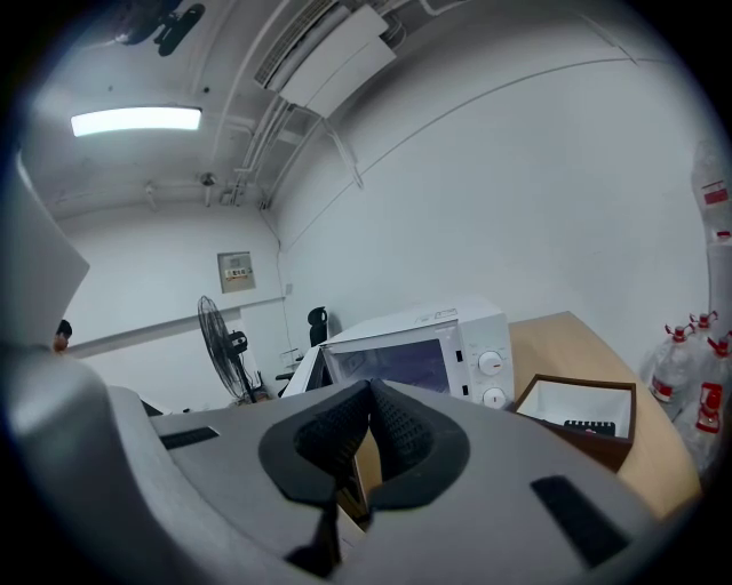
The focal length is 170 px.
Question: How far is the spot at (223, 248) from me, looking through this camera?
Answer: approximately 222.3 centimetres

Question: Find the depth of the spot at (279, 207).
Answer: approximately 266.2 centimetres

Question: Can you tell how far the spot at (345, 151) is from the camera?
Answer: approximately 151.5 centimetres

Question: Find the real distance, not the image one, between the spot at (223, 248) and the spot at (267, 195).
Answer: approximately 118.4 centimetres

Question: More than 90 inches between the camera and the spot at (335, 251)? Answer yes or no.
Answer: no

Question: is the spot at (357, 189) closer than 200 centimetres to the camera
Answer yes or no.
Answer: yes

